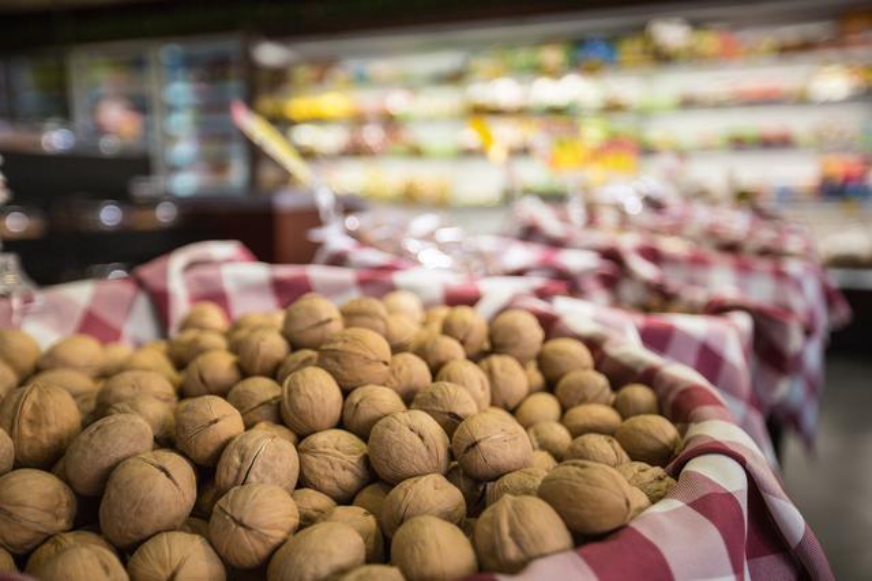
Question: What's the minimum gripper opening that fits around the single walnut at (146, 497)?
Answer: approximately 39 mm

